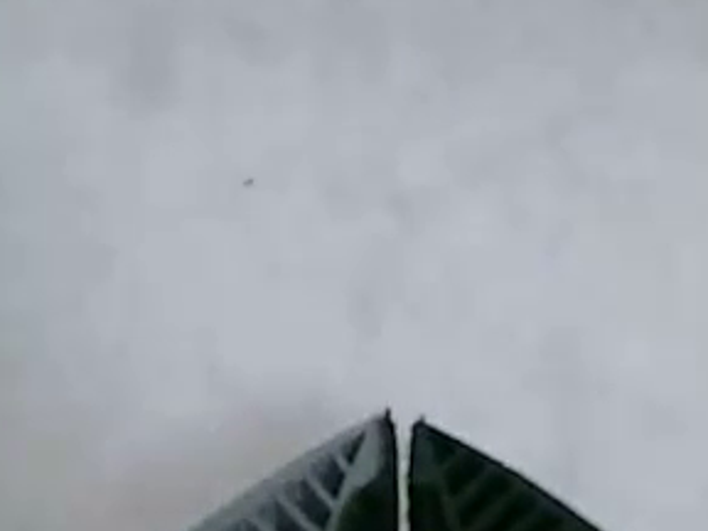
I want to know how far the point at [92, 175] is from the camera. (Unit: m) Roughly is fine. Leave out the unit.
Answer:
0.16
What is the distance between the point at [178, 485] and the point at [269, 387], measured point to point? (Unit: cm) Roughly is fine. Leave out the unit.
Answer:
2
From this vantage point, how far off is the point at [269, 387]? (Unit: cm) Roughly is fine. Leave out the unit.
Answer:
15
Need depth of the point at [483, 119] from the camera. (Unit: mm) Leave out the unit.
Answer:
144
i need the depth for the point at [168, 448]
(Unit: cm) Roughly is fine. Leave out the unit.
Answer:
15
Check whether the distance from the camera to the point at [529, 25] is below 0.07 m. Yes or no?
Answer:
no
